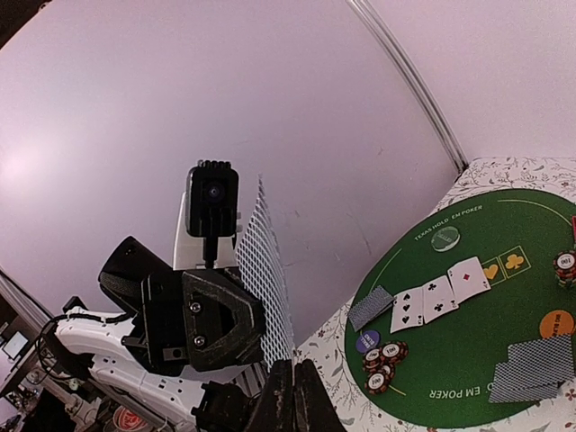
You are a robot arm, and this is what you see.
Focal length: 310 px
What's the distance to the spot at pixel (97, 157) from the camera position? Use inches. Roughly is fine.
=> ~20 in.
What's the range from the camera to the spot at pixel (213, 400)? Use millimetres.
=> ~394 mm.
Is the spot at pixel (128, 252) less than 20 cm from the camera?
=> Nope.
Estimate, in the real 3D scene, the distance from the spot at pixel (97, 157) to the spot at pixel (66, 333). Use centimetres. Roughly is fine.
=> ~33 cm.
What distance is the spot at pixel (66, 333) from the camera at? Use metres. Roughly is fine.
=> ~0.34 m.
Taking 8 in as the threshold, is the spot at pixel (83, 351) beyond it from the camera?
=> Yep.
